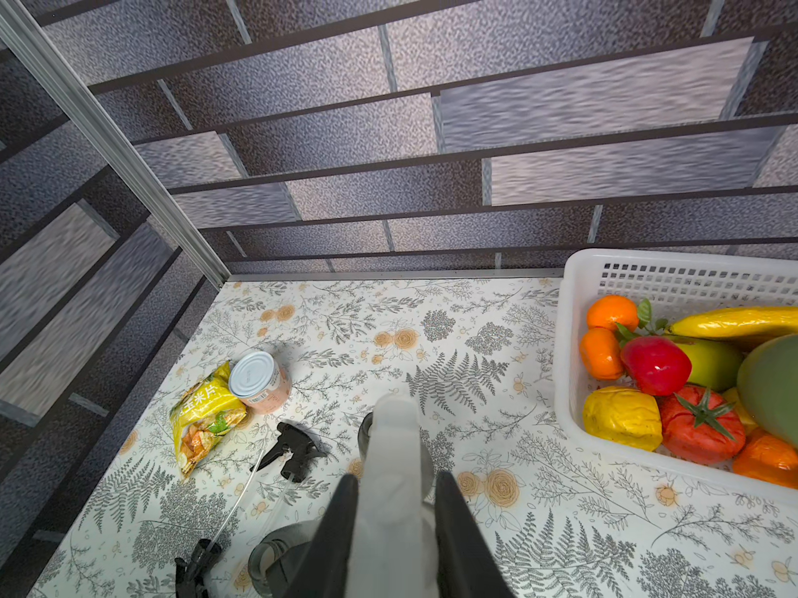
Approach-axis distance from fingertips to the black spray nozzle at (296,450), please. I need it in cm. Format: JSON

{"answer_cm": 27.0}

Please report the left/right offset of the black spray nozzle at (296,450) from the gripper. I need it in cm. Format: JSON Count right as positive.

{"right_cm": -13.9}

